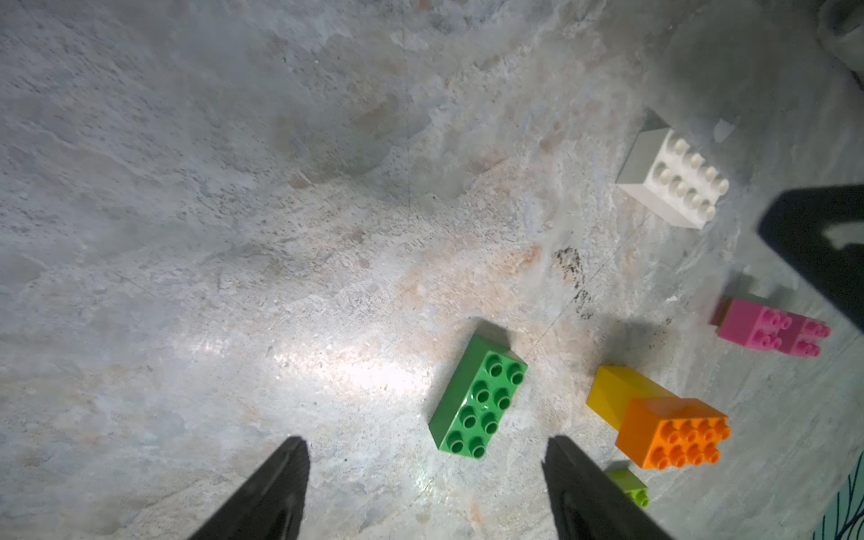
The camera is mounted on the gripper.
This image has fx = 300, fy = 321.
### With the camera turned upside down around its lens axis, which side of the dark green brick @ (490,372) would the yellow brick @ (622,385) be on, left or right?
Left

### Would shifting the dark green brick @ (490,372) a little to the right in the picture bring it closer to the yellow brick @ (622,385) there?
Yes

